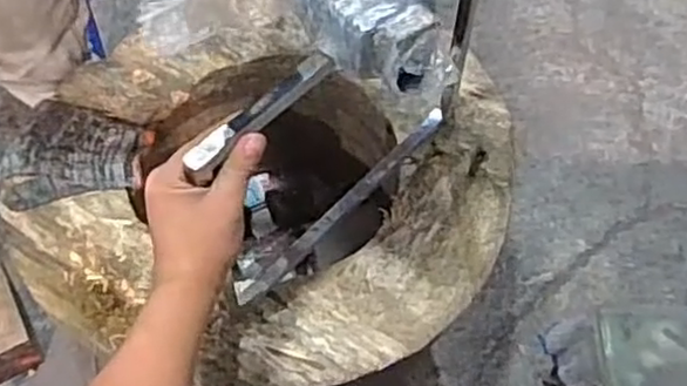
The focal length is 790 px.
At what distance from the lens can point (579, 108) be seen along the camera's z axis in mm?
1411

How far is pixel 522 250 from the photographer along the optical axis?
4.082 ft

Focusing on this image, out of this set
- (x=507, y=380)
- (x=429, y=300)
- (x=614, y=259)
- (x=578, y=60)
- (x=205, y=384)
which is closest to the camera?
(x=205, y=384)

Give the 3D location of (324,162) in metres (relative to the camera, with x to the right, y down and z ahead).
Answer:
(-0.028, -0.045, 1.162)

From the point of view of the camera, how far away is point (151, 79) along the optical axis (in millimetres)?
965

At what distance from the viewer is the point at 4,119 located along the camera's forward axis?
1413 mm

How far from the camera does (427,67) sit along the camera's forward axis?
1.831 ft

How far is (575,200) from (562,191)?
25 mm

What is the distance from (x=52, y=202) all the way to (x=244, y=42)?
30.3 cm

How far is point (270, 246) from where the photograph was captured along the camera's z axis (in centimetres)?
104.6

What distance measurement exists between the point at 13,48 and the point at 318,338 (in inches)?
20.36

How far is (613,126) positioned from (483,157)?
0.592m

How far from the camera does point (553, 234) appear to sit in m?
1.265

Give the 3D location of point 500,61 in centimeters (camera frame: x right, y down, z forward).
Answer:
(29.7, -24.8, 149.0)

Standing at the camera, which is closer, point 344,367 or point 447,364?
point 344,367

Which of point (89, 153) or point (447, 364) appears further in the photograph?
point (447, 364)

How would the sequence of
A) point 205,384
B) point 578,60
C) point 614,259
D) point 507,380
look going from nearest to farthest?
point 205,384, point 507,380, point 614,259, point 578,60

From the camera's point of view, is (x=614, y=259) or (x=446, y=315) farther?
(x=614, y=259)

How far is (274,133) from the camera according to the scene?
1.144m

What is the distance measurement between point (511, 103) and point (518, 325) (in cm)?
44.1

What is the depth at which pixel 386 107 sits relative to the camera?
905mm

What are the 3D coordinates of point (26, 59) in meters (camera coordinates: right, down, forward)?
(-0.384, -0.162, 0.960)

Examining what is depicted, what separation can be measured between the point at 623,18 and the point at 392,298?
1029 mm
